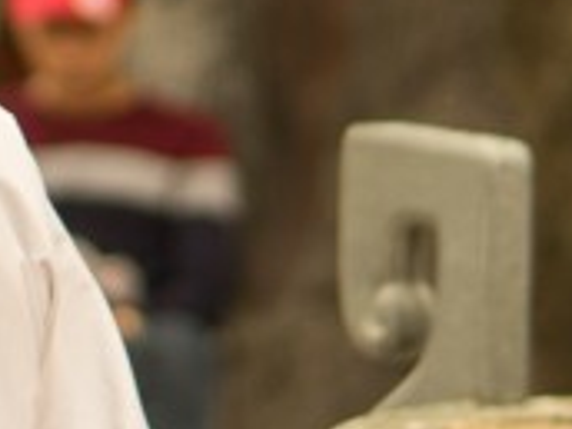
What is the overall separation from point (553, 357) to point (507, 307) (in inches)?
267

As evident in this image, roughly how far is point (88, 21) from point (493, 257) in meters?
3.41

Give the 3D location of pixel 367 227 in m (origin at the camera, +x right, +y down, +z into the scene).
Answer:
(0.11, 0.02, 8.60)

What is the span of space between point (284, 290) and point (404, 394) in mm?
6784

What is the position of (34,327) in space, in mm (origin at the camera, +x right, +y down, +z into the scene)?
(-221, 99, 5365)

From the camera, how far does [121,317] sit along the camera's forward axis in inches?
443

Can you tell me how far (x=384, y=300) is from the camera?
8.48 metres

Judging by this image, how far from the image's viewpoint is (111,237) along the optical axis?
1155 cm

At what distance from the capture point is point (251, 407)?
1503 centimetres

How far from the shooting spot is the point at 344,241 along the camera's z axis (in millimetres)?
8661

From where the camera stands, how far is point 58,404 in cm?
540

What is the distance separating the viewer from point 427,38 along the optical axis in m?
14.9

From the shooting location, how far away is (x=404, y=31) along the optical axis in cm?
1490

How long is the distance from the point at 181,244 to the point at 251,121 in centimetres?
390

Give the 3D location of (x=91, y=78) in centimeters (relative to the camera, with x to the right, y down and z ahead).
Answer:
(-37, -26, 1155)

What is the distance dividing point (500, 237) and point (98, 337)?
2721 millimetres

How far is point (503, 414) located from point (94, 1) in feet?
11.7

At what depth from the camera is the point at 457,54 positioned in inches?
584
